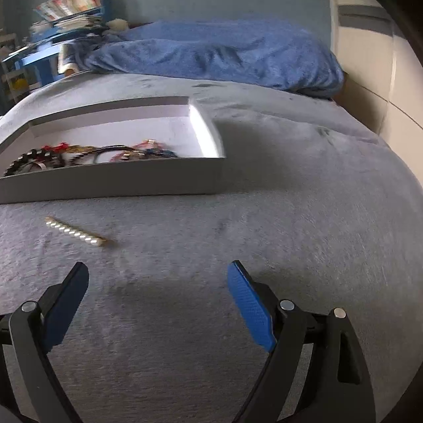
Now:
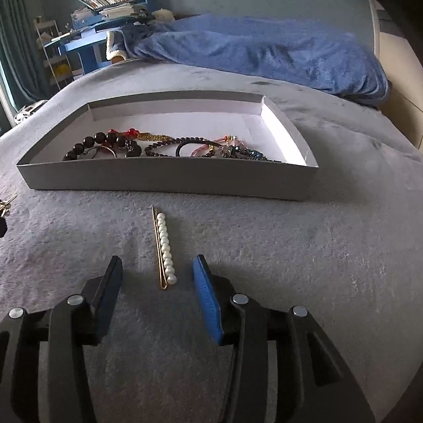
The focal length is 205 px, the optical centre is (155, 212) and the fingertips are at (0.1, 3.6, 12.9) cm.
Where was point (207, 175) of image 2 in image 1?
[119, 178]
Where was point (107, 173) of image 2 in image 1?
[34, 185]
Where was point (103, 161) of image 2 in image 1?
[31, 175]
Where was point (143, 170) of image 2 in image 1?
[63, 179]
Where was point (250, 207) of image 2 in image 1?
[158, 204]
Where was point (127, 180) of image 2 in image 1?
[50, 190]
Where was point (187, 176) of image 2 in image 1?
[101, 181]
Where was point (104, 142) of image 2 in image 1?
[37, 158]
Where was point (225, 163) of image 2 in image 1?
[133, 165]
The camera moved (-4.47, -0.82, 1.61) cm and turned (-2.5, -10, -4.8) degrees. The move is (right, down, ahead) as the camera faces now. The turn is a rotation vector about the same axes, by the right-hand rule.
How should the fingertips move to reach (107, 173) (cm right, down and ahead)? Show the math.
Same point in image 1: (34, 185)
Lens distortion: too large to triangulate
Estimated depth ≈ 16.8 cm
Right of the camera ≈ -4.1 cm
Down from the camera ≈ -3.3 cm
Offset = (right, down, depth) − fingertips = (-4.1, -3.3, 16.8) − (0.1, 3.6, 12.9) = (-4.2, -6.9, 3.9) cm
If I closed now, would that point be between the fingertips? no
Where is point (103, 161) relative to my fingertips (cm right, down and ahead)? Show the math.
Same point in image 1: (31, 175)
Lens distortion: too large to triangulate
Estimated depth ≈ 15.8 cm
Right of the camera ≈ -4.2 cm
Down from the camera ≈ -4.1 cm
Offset = (right, down, depth) − fingertips = (-4.2, -4.1, 15.8) − (0.1, 3.6, 12.9) = (-4.3, -7.7, 2.9) cm
If I closed now, would that point be between the fingertips? no
